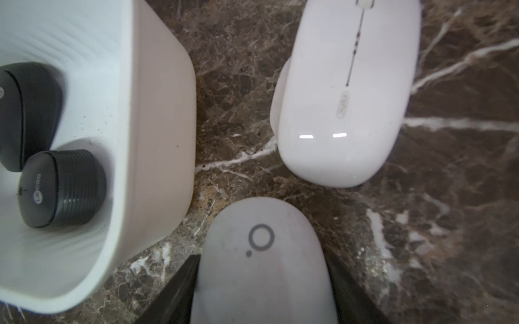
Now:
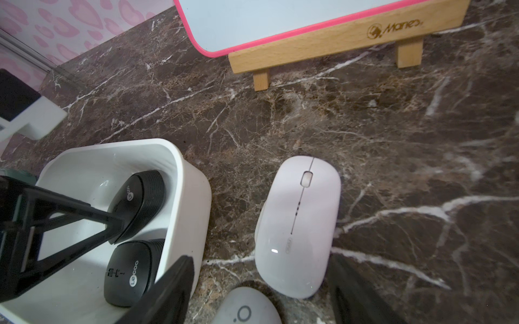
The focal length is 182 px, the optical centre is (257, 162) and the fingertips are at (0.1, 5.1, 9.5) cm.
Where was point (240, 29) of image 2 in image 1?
out of view
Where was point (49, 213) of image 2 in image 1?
out of view
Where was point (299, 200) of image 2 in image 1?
[358, 29]
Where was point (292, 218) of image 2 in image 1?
[349, 59]
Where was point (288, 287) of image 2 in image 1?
[335, 171]
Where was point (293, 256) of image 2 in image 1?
[350, 120]
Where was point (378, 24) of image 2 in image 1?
out of view
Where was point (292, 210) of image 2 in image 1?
[348, 47]
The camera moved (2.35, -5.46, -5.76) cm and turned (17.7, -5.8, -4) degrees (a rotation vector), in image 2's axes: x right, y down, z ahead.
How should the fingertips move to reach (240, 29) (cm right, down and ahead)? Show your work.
Match in image 1: out of view, so can't triangulate
Depth by eye: about 19.2 cm
Right of the camera: about -1.8 cm
Down from the camera: about -13.1 cm
Offset = (right, down, depth) - fingertips = (-1.8, -13.1, 19.2) - (0.1, 5.1, 9.5) = (-1.9, -18.2, 9.7) cm
If I closed now, would that point be between the fingertips? no
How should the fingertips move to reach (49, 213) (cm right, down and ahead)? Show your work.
Match in image 1: out of view, so can't triangulate
Depth by eye: about 13.3 cm
Right of the camera: about -15.2 cm
Down from the camera: about 3.5 cm
Offset = (right, down, depth) - fingertips = (-15.2, 3.5, 13.3) - (0.1, 5.1, 9.5) = (-15.3, -1.6, 3.8) cm
If I closed now, would that point be between the fingertips? no
